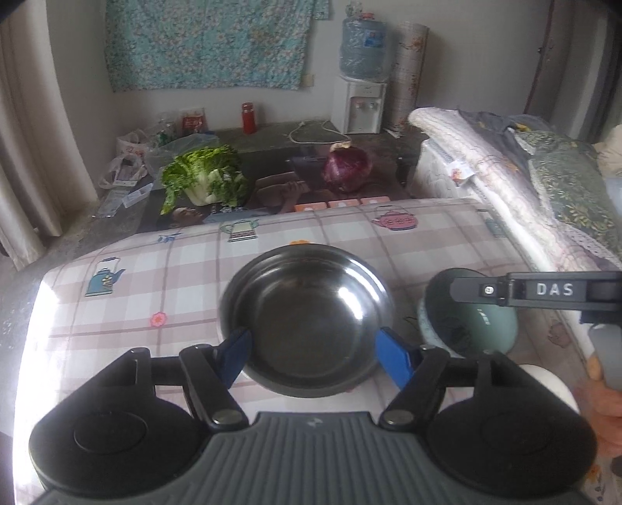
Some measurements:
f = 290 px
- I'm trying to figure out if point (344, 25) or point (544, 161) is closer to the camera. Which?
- That would be point (544, 161).
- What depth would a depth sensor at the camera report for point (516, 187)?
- Approximately 16.1 inches.
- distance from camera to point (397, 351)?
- It's about 4.3 inches away.
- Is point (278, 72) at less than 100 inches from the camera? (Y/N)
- Y
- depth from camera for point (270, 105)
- The depth is 65.0 inches.
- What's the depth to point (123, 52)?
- I'd estimate 42.4 inches.
